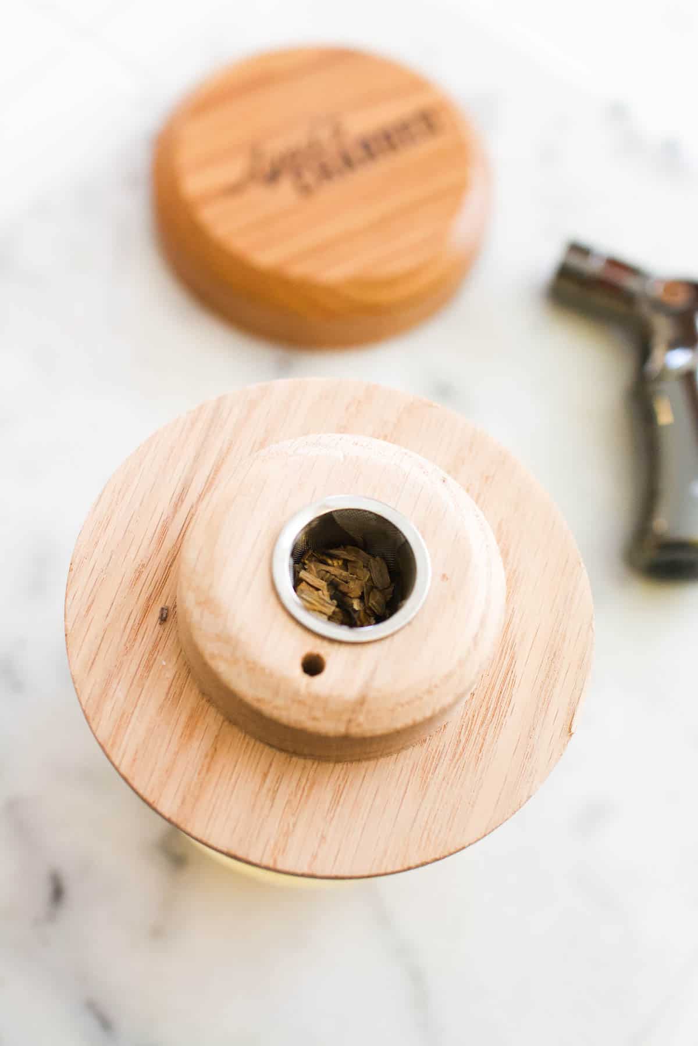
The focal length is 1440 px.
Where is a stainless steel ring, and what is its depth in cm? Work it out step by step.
Position in the image: (378, 534)
Opposite edges: (276, 545), (430, 575)
Size in pixels = sqrt((430 - 276)**2 + (575 - 545)**2) = 157 px
Real size ~ 2.9 cm
Depth = focal length * real size / size in pixels = 1440 * 2.9 / 157 = 26.6 cm
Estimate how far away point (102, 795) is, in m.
0.353
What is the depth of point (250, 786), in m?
0.270
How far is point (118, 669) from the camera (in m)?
0.275
